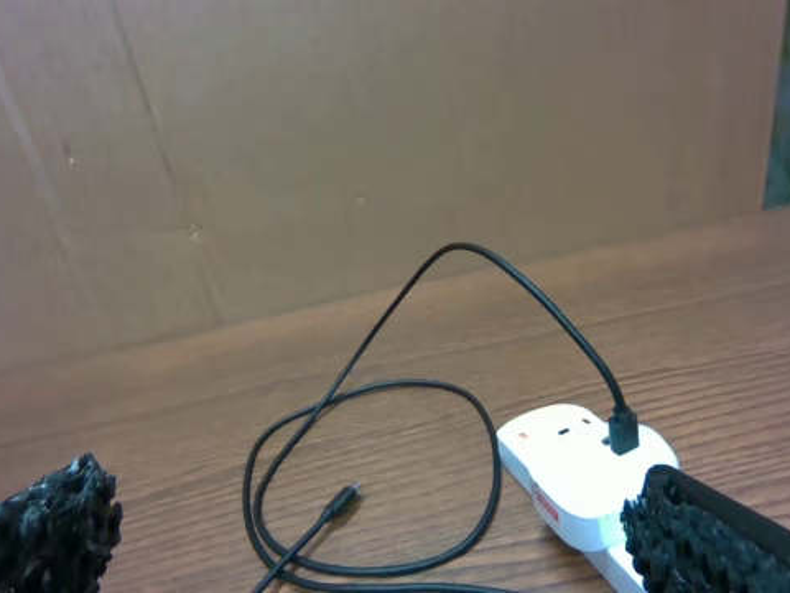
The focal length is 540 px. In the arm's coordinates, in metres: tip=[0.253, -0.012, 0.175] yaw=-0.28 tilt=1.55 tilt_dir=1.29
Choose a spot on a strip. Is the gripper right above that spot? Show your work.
Strip: at (585, 466)
Where the gripper would land: below the image
Error right in the image ≈ 0.074 m
Error up in the image ≈ 0.130 m
Image right, in the arm's axes = (cos(yaw), sin(yaw)) = (cos(-0.28), sin(-0.28)) = (0.961, -0.276)
Image up, in the arm's axes = (-sin(yaw), cos(yaw)) = (0.276, 0.961)
Move = error right × image right + error up × image up = 0.074 × (0.961, -0.276) + 0.130 × (0.276, 0.961) = (0.107, 0.105) m
Target = tip + move = (0.253, -0.012) + (0.107, 0.105) = (0.360, 0.093) m
Distance to move = √(0.107² + 0.105²) = 0.150 m
Lined up (within 0.02 m)? 0.150 ≥ 0.02, so no
